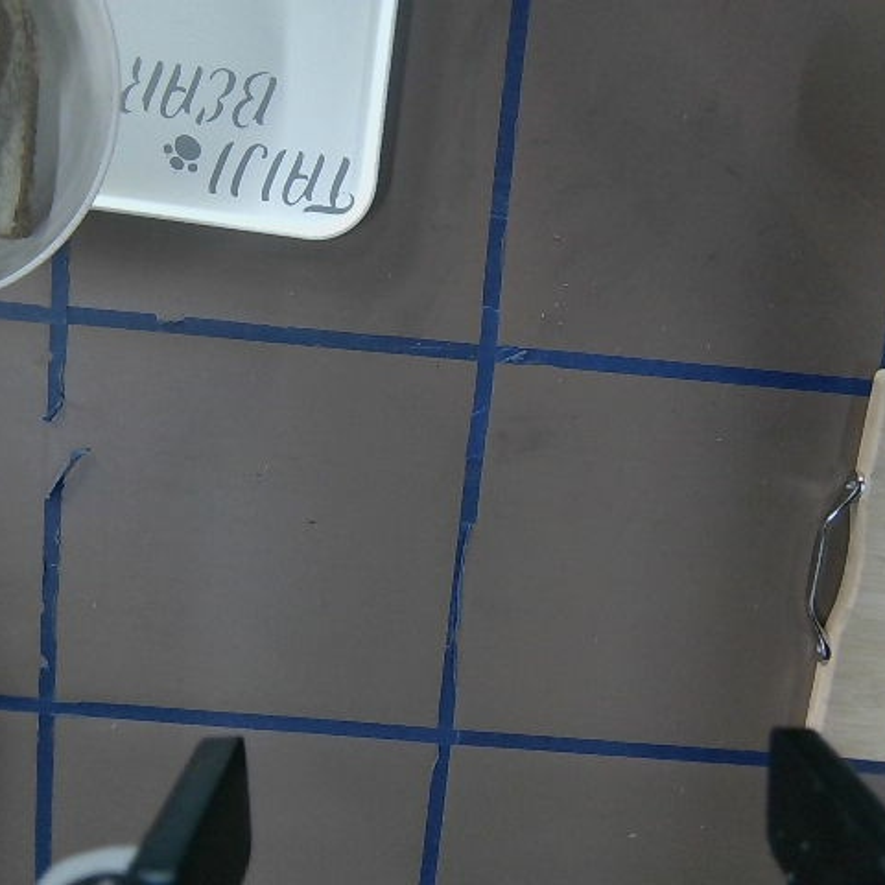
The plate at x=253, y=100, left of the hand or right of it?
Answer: left
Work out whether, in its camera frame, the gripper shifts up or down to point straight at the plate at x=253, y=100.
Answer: up
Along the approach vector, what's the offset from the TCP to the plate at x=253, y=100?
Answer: about 0.329 m
